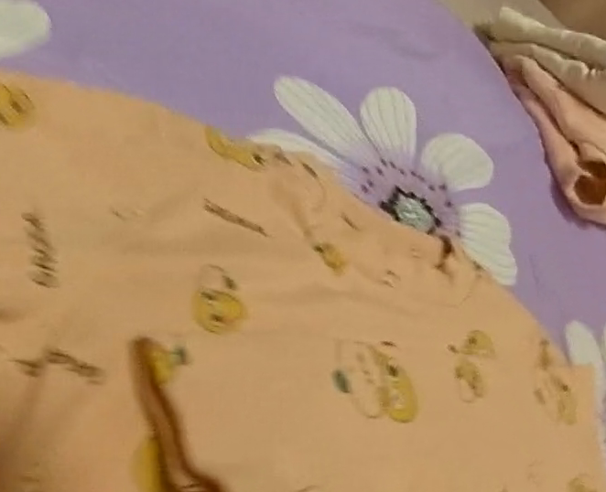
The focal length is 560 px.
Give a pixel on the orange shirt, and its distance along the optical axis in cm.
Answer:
(245, 389), 18.5 cm

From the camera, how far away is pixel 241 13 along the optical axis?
1.196 feet

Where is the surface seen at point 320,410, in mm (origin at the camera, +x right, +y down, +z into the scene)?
(7, 63, 211)

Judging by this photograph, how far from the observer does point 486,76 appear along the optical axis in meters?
0.505

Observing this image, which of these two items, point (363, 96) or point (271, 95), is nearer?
point (271, 95)

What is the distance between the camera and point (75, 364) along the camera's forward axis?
0.148 m

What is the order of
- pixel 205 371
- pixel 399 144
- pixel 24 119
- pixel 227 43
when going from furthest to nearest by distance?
1. pixel 399 144
2. pixel 227 43
3. pixel 24 119
4. pixel 205 371

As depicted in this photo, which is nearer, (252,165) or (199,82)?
(252,165)

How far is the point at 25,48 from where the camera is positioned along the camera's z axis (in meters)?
0.232

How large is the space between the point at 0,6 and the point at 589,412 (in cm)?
44.2

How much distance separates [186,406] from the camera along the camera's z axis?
0.530ft

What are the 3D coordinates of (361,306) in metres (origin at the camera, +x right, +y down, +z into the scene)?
(0.027, 0.028, 0.265)

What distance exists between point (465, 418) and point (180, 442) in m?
0.170

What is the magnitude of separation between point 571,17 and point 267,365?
4.403ft

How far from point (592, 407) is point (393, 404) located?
8.41 inches

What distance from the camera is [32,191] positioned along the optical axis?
180 millimetres

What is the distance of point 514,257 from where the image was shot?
429mm

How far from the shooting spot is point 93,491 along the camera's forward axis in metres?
0.138
